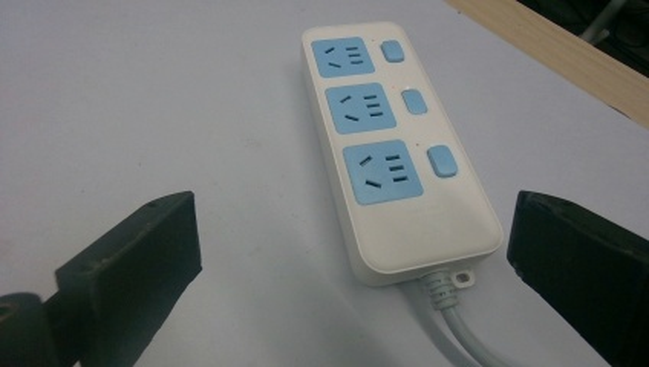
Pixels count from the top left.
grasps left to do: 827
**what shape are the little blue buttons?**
they're small rectangles with rounded corners.

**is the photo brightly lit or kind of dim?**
kind of dim

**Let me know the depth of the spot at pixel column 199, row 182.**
0.189 m

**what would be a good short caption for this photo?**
white power strip between dark gripper fingers

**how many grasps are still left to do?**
827 grasps

